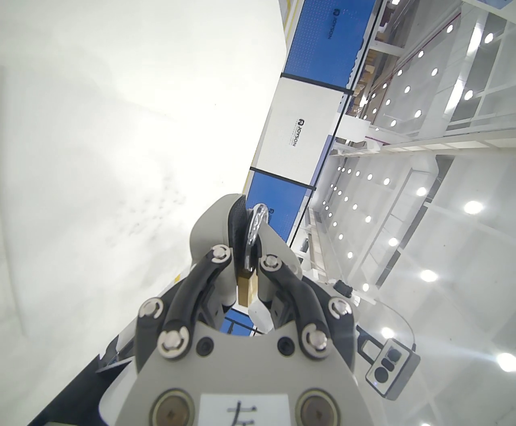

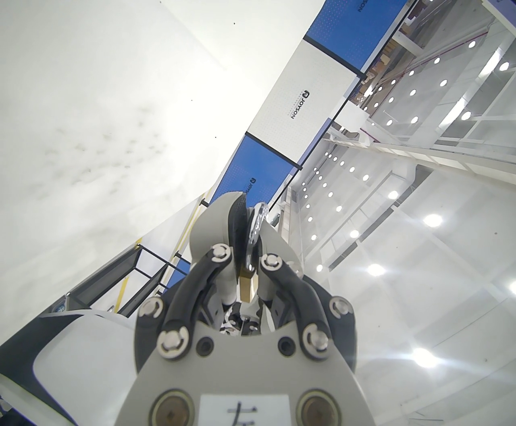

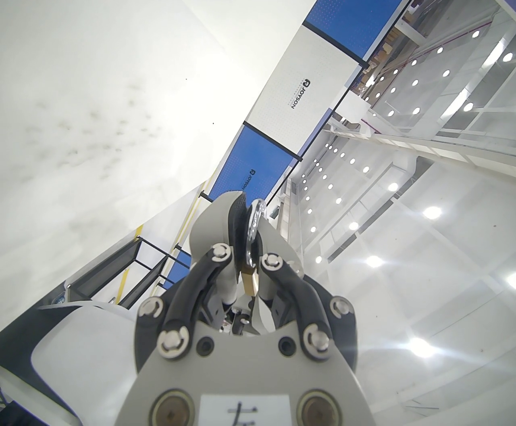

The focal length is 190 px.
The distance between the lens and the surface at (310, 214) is 11.15 meters.
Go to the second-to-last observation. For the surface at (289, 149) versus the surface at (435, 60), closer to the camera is the surface at (289, 149).
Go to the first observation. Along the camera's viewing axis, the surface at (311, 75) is 2.62 meters out.
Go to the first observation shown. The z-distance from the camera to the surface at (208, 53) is 0.23 meters.
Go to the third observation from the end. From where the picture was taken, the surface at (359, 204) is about 10.03 meters away.
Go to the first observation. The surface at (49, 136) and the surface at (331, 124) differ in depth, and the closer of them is the surface at (49, 136).
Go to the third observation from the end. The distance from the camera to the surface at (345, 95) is 2.58 meters.
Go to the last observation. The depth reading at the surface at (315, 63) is 2.42 meters.
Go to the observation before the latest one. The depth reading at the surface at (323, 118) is 2.69 meters.
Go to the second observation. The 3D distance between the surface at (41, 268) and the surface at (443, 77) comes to 12.80 meters.
